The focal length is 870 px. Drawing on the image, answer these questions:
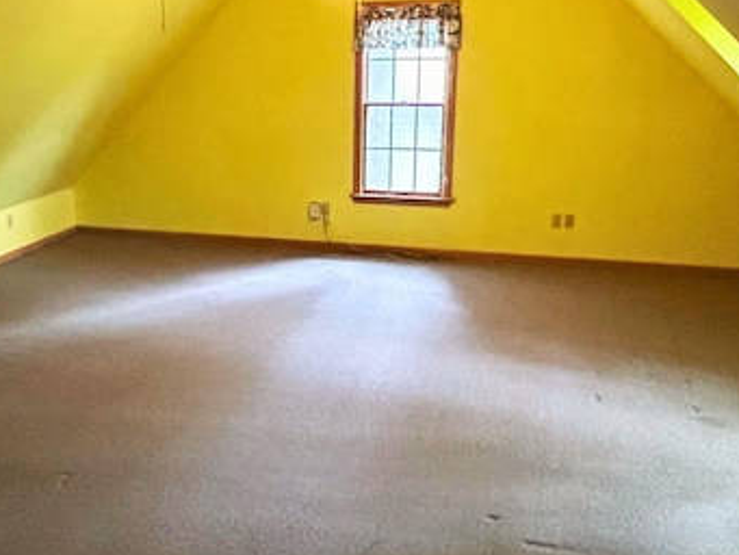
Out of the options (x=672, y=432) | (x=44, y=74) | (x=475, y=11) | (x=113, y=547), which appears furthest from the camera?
(x=475, y=11)

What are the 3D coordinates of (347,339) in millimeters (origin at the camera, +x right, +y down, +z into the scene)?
(-135, 357, 5088)

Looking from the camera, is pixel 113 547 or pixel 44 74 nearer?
pixel 113 547

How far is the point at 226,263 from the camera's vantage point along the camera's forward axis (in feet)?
21.9

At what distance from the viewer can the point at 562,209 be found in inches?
265

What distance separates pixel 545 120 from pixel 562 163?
0.34m

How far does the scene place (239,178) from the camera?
23.5ft

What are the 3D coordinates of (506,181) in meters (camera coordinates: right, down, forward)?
(1.00, -0.72, 6.74)

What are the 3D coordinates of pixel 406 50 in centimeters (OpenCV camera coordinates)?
(26, -171, 669)

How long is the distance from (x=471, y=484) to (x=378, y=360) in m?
1.35

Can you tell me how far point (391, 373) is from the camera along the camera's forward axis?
4610 mm

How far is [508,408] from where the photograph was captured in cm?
426

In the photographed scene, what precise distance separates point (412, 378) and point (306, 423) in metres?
0.78

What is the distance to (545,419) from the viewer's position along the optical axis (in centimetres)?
417

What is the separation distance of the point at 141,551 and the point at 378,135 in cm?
456

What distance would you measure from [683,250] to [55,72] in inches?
179

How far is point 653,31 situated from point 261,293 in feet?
10.6

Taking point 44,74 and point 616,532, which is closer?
point 616,532

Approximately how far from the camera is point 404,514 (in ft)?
10.8

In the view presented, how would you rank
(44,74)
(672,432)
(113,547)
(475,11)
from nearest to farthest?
(113,547) → (672,432) → (44,74) → (475,11)

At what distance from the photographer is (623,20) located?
6.29m

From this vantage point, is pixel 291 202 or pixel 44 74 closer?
pixel 44 74

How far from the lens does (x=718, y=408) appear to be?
4.37 m
